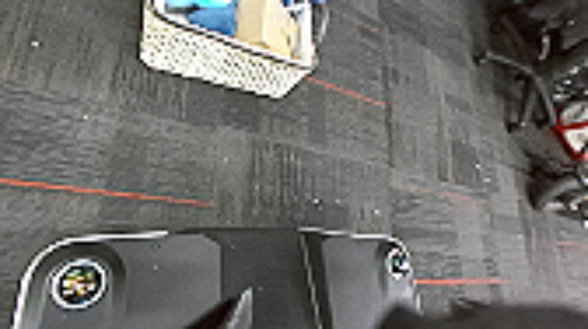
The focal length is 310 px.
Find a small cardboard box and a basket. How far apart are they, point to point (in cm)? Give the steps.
Small cardboard box: at (267, 26), depth ≈ 70.5 cm
Basket: at (190, 50), depth ≈ 69.4 cm
Gap in the image plane ≈ 18.0 cm
Depth gap = 70.5 - 69.4 = 1.1 cm
Distance = sqrt(gap in the image plane^2 + depth gap^2) = sqrt(18.0^2 + 1.1^2) = 18.0 cm
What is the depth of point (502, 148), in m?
1.583
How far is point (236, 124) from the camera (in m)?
0.841
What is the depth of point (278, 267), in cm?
56.4
